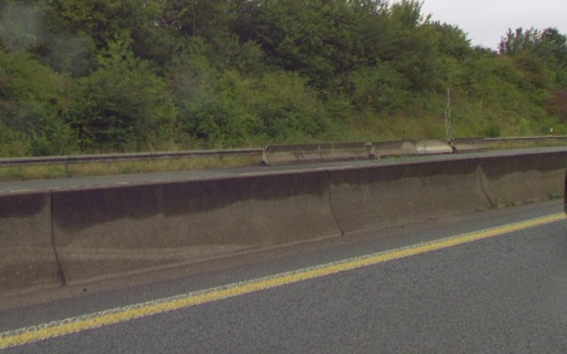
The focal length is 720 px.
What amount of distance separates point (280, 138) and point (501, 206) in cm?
2788

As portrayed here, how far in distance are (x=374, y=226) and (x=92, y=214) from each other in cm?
428

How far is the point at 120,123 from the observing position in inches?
1290

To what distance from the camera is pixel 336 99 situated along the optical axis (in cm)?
4876

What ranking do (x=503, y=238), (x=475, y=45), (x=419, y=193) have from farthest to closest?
(x=475, y=45), (x=419, y=193), (x=503, y=238)

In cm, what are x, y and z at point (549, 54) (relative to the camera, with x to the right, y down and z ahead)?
(2893, -1322, 8433)

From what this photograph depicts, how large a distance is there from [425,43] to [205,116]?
30083mm

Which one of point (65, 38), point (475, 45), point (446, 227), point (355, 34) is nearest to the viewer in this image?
point (446, 227)

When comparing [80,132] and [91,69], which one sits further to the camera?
[91,69]

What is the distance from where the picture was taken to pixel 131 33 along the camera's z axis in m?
38.7

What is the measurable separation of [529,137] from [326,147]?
24760mm

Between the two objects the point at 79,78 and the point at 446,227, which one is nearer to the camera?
the point at 446,227

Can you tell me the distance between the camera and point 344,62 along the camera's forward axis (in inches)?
2369

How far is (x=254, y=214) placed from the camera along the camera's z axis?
815cm

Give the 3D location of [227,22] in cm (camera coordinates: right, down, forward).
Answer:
(-352, -928, 4458)

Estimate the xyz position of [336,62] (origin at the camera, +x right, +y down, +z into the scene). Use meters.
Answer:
(3.78, -8.05, 53.13)

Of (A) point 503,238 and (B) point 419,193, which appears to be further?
(B) point 419,193

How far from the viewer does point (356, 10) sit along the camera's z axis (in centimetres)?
5077

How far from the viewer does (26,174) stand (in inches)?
986

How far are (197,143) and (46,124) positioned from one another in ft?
30.8

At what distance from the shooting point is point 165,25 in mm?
43023

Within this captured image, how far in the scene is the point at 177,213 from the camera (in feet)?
23.9

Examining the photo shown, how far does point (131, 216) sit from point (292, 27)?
42.7m
